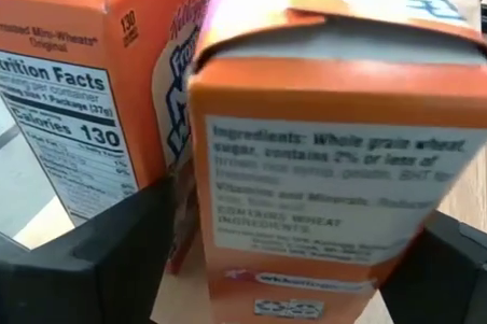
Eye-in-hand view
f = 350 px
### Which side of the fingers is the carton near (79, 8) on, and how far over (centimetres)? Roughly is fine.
For the carton near (79, 8): 4 centimetres to the left.

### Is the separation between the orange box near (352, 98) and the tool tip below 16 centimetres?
Yes.

